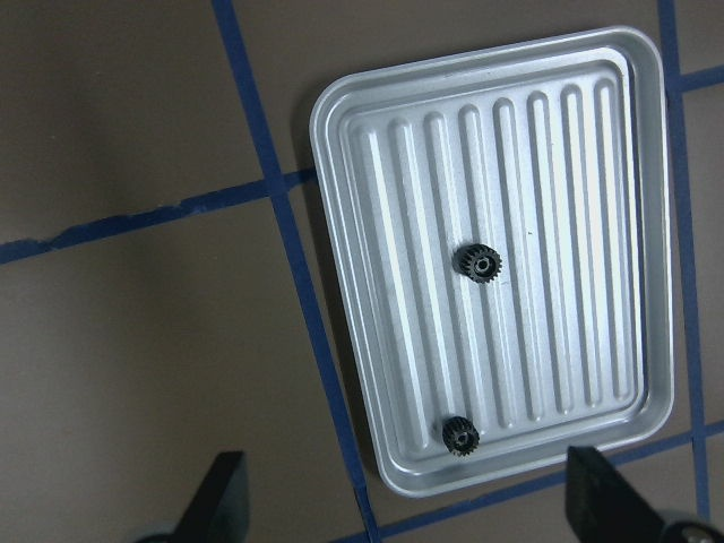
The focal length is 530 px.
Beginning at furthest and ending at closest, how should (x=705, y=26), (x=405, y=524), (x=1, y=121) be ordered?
(x=405, y=524) → (x=705, y=26) → (x=1, y=121)

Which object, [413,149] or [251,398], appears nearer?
[413,149]

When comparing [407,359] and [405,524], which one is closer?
[407,359]

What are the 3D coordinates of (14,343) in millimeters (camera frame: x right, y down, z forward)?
(-195, 40, 292)

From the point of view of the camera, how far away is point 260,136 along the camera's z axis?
0.281 meters

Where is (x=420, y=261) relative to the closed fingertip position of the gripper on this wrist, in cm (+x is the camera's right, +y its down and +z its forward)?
(2.1, -6.3, 14.9)

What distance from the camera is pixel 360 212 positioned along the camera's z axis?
297mm

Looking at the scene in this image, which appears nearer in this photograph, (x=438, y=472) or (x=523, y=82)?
(x=523, y=82)

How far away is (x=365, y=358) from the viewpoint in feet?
1.032

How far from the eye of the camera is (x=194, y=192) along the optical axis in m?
0.284

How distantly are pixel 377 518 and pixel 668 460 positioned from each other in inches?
8.18

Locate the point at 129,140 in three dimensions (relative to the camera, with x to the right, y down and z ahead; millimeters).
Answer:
(-122, -68, 274)

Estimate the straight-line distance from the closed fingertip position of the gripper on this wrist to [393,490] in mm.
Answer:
189

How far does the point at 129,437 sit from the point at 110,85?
19.9 centimetres

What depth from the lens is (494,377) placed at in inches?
13.12

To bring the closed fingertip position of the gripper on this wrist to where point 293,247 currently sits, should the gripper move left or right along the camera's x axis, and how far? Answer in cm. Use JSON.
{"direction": "left", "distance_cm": 5.2}

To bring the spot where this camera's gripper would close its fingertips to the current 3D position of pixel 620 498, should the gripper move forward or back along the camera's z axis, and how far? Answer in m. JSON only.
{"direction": "back", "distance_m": 0.044}

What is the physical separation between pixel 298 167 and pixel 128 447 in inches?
7.68

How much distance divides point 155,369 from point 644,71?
32.6 cm

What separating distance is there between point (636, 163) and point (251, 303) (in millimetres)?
241

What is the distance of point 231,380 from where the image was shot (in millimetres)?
313

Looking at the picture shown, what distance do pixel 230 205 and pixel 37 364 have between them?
0.142 meters

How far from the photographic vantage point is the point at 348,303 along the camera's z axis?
0.978 feet

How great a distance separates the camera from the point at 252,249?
29.6cm

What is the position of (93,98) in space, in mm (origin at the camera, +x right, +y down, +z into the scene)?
(-138, -88, 267)

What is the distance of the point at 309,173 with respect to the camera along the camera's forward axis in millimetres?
289

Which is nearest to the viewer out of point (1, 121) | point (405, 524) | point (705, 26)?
point (1, 121)
